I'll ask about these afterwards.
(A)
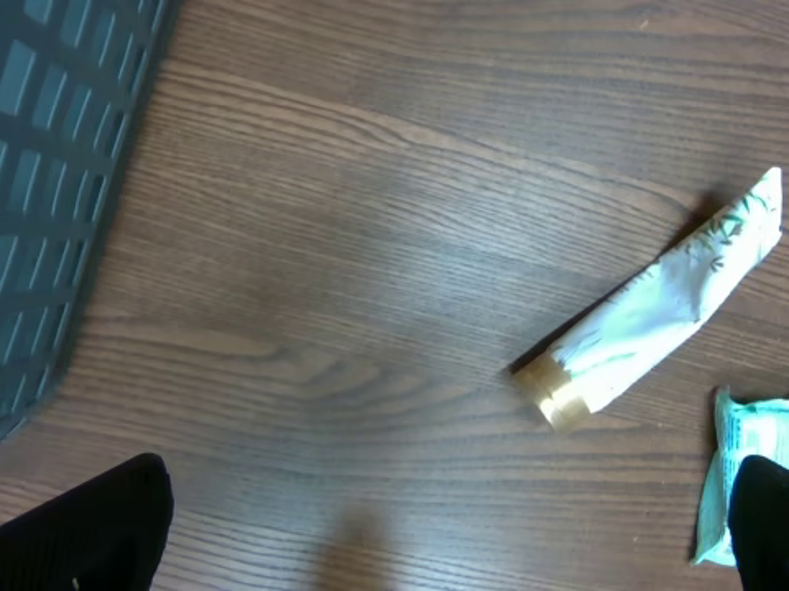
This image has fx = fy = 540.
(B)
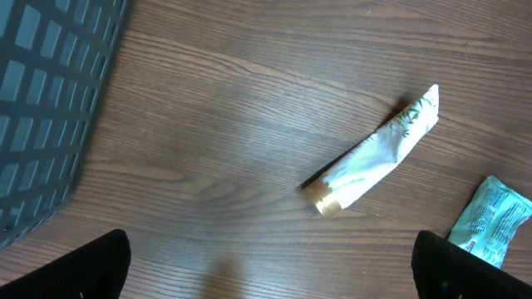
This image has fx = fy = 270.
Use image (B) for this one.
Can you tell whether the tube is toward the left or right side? right
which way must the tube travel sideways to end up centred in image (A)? left
